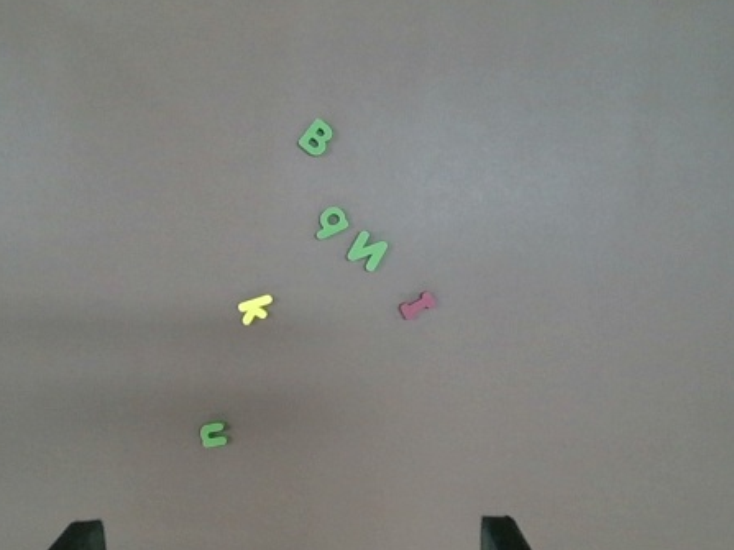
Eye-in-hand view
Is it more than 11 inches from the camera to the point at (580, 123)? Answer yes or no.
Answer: yes
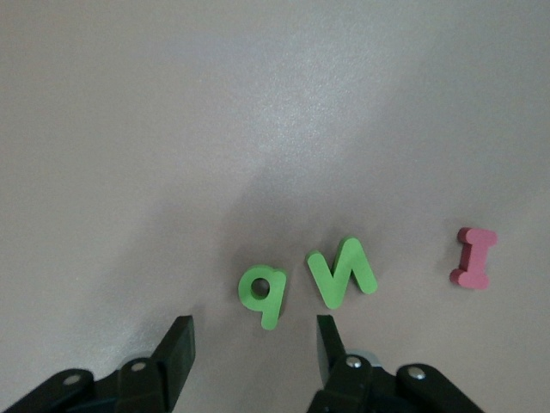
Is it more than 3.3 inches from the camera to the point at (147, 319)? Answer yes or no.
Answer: yes
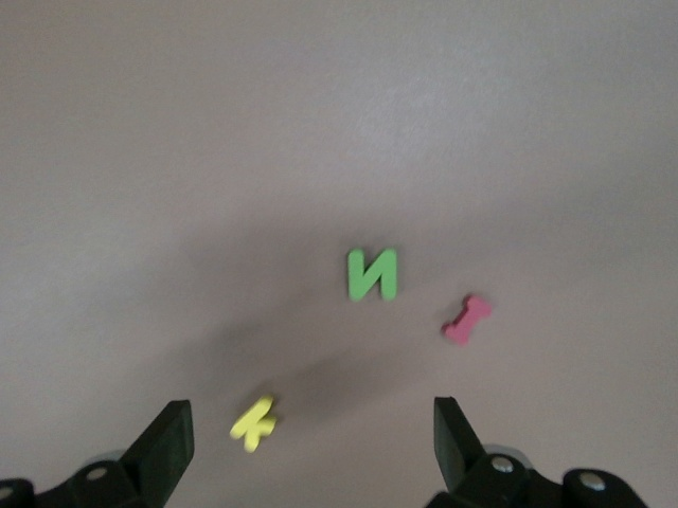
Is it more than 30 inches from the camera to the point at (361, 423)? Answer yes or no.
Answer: no
